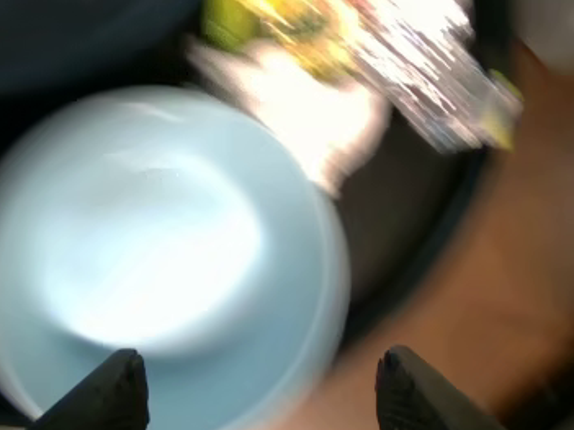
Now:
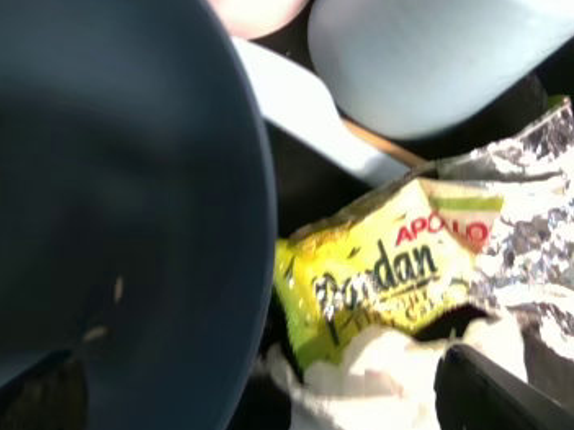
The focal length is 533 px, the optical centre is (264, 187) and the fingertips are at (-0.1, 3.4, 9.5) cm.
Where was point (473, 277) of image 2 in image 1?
[356, 47]
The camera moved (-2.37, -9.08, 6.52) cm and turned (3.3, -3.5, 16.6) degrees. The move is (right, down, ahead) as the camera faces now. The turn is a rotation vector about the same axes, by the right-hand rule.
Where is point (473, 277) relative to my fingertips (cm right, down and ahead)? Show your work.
In image 1: (356, 47)
Lens distortion: small
With the camera's turn undone = (356, 47) rotated by (-3.3, 3.5, -16.6) degrees = (348, 53)
Disparity in y = 53 - 277 = -224 px
Pixels from centre = 53 - 187 = -134 px
Depth = (focal length * move down - pixels from centre * move ahead) / disparity = (533 * (-9.08) - (-134) * 6.52) / (-224) = (-4839.64 - (-873.68)) / (-224) = -3965.96 / (-224) = 17.7 cm
Right of the camera = (x - centre x) * depth / focal length = (473 - 264) * 17.7 / 533 = 6.9 cm
Down from the camera = (y - centre y) * depth / focal length = (277 - 187) * 17.7 / 533 = 3.0 cm
From the fingertips = (right, down, depth) - fingertips = (6.9, 3.0, 17.7) - (-0.1, 3.4, 9.5) = (7.0, -0.4, 8.2) cm
Is that point where the fingertips would close? no
